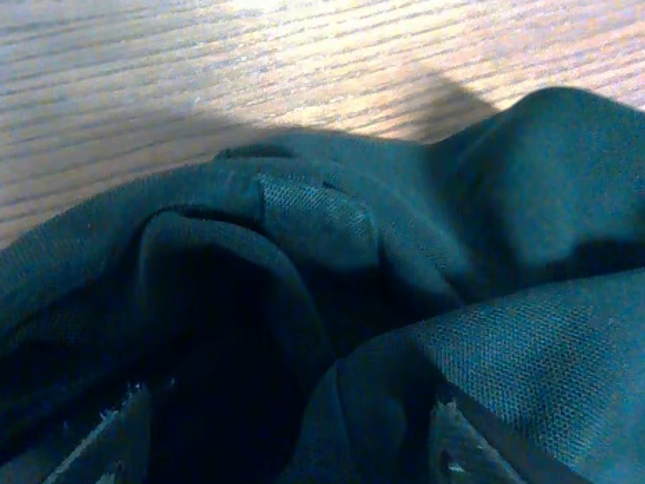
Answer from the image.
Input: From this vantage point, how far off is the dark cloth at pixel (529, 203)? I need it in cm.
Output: 15.8 centimetres
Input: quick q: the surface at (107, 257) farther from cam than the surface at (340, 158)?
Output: nope
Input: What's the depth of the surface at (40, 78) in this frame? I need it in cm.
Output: 14.6 centimetres
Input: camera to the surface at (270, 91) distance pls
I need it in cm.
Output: 16.9 centimetres
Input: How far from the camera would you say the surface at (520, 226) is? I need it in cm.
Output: 15.8 centimetres
